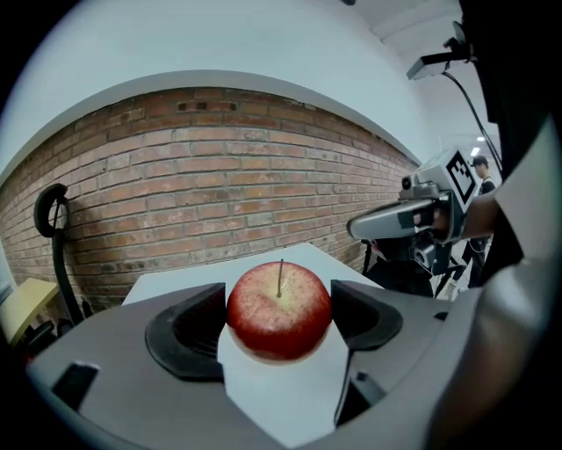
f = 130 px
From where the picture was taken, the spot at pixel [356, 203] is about 816 millimetres away.
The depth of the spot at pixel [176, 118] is 319 millimetres.
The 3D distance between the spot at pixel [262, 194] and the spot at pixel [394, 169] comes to 1358 millimetres.
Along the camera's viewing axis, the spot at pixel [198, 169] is 405 millimetres out.
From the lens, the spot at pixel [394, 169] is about 1022 millimetres away.
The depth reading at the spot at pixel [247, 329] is 70 millimetres.
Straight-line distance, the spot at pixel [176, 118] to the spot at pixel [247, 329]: 615 millimetres.
